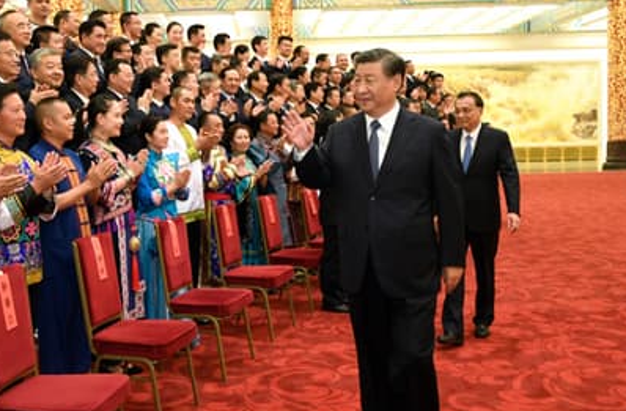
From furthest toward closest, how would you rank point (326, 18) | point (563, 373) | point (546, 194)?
point (326, 18) → point (546, 194) → point (563, 373)

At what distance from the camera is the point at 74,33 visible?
5612 mm

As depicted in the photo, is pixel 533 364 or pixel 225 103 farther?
pixel 225 103

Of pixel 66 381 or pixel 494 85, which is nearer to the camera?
pixel 66 381

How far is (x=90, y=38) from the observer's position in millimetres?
4870

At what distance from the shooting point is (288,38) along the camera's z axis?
872cm

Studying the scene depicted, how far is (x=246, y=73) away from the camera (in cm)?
699

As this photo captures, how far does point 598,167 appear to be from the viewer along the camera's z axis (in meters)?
18.3

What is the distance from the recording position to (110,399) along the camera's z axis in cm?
237

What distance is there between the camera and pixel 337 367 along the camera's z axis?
3.84 metres

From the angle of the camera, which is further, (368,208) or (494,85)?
(494,85)

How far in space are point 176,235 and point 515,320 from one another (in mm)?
2177

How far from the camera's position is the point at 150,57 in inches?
216

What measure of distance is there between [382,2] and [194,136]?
10495 mm

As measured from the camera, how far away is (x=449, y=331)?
4231mm

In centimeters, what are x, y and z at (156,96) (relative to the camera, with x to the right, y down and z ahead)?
(-98, -68, 480)

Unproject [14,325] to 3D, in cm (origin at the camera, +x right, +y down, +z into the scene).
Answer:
(-93, 37, 237)

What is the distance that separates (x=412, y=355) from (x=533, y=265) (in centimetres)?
421

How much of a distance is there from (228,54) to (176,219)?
3.83 m

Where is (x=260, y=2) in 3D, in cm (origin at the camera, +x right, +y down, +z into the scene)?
(-97, -373, 1414)

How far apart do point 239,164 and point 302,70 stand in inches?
127

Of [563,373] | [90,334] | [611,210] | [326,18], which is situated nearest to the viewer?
[90,334]

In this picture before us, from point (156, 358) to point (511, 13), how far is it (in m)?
14.9
